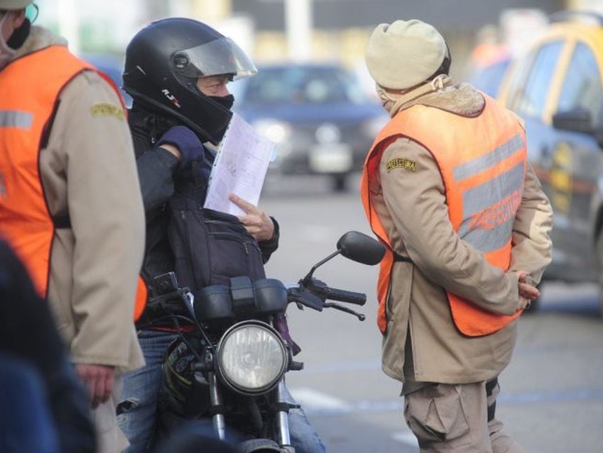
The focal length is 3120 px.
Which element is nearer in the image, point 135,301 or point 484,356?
point 135,301

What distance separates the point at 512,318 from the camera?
384 inches

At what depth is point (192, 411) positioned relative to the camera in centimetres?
854

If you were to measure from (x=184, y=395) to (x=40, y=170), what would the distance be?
47.8 inches

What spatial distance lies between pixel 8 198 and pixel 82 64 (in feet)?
1.62

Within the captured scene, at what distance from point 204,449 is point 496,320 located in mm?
4207

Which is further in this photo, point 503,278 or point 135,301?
point 503,278

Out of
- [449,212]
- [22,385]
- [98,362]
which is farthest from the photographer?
[449,212]

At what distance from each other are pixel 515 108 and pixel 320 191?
25.8 metres

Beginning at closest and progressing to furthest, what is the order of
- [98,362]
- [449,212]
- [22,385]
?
[22,385] < [98,362] < [449,212]

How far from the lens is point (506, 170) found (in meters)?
9.65

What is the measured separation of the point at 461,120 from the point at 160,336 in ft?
3.89

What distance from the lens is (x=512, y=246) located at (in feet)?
33.2

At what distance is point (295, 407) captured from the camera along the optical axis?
847cm

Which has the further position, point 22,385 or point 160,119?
point 160,119

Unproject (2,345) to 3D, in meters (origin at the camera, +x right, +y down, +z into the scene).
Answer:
(-0.46, 0.18, 4.83)

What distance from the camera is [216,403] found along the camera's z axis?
26.5 feet

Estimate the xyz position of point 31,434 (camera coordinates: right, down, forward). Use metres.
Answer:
(-0.41, 0.32, 4.77)

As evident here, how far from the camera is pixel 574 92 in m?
21.6

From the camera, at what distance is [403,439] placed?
14.8 m

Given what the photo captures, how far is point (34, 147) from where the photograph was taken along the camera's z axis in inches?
295

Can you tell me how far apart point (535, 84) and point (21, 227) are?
15.6m

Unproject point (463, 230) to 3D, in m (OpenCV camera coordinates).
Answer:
(0.49, 0.01, 9.49)
